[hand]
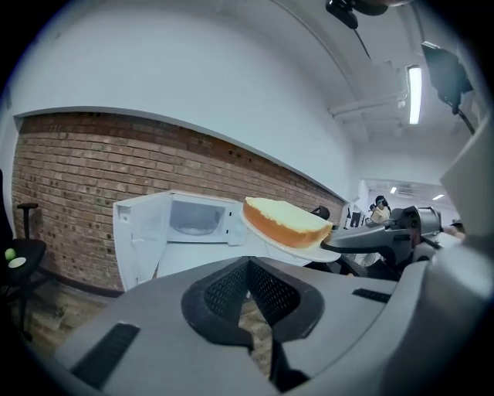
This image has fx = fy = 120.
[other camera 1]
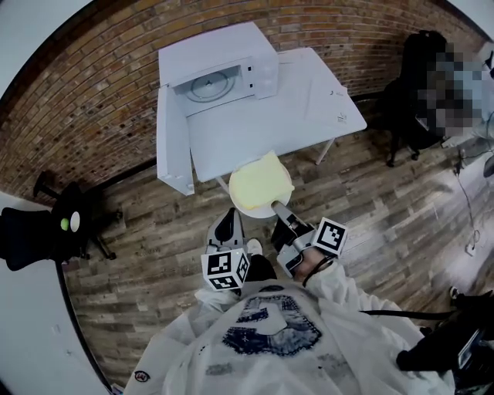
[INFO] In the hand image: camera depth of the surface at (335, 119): 160.8 cm.
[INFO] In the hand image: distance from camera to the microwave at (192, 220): 59.1 cm.
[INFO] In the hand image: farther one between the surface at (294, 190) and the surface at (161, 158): The surface at (294, 190).
